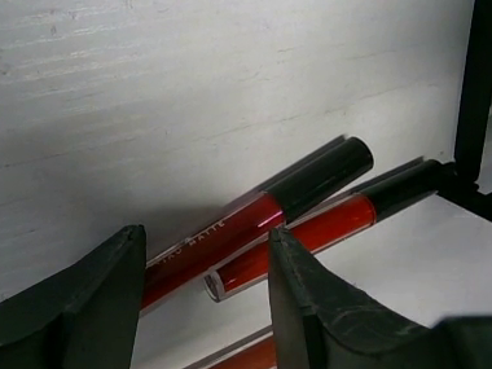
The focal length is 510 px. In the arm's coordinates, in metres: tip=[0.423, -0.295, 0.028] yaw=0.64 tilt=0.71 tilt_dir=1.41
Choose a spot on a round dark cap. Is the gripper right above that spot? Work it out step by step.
Round dark cap: at (302, 189)
Going straight down, the gripper lands at: (185, 222)
Error right in the picture: about 0.038 m
Error up in the picture: about 0.006 m
Picture right, in the arm's axes = (cos(yaw), sin(yaw)) = (cos(0.64), sin(0.64)) = (0.802, 0.597)
Picture up, in the arm's axes = (-sin(yaw), cos(yaw)) = (-0.597, 0.802)
Move = error right * picture right + error up * picture up = 0.038 * (0.802, 0.597) + 0.006 * (-0.597, 0.802) = (0.027, 0.027) m
Target = tip + move = (0.423, -0.295) + (0.027, 0.027) = (0.450, -0.268) m
Distance to move = sqrt(0.027^2 + 0.027^2) = 0.038 m
Lined up (within 0.02 m)? 0.038 >= 0.02, so no
